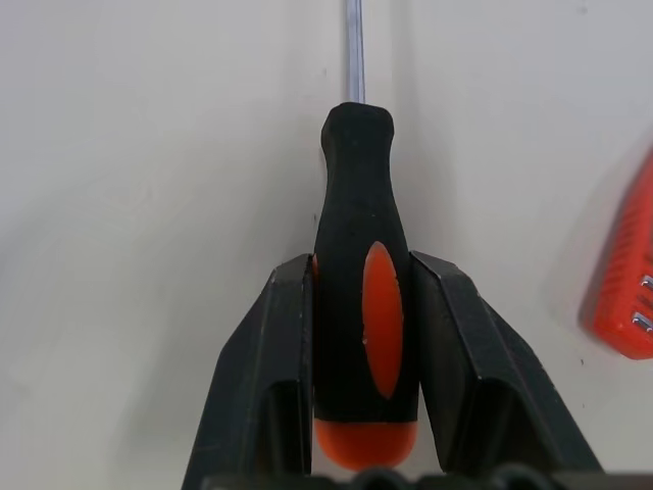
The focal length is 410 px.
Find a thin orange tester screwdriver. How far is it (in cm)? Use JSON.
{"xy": [365, 383], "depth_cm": 7.7}
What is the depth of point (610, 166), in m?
0.14
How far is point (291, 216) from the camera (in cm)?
11.3
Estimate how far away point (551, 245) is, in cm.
12.3
